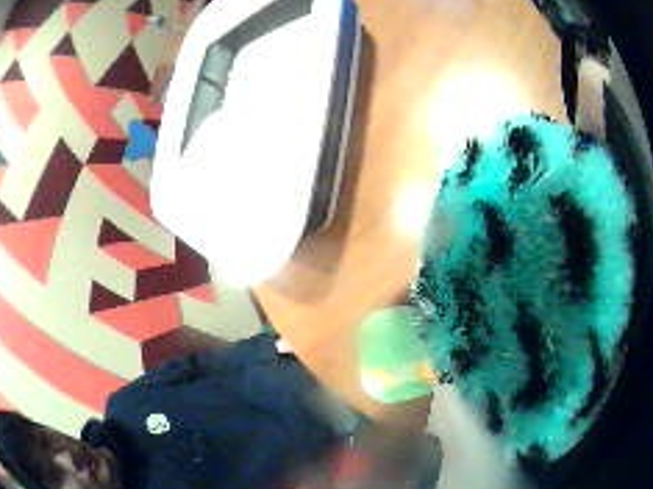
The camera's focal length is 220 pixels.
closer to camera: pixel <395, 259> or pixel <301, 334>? Pixel <395, 259>
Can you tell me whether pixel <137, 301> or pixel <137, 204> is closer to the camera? Pixel <137, 301>
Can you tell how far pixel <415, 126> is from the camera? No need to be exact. ~187 millimeters
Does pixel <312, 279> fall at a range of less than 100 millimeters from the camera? No
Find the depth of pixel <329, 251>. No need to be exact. ~252 millimeters
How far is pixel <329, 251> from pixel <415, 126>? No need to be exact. ~162 millimeters
